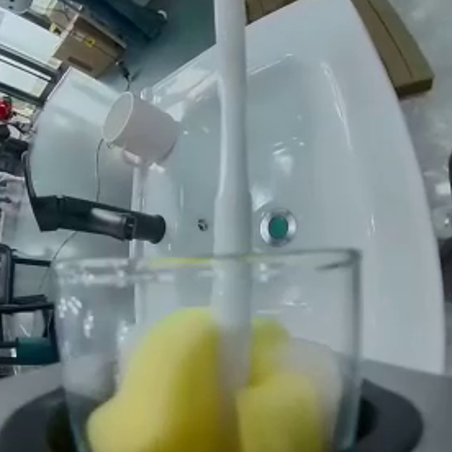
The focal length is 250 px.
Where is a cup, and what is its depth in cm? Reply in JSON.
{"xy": [140, 128], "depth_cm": 33.3}
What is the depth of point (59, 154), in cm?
230.2
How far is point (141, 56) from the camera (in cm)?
165.5
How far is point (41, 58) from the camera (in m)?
2.65
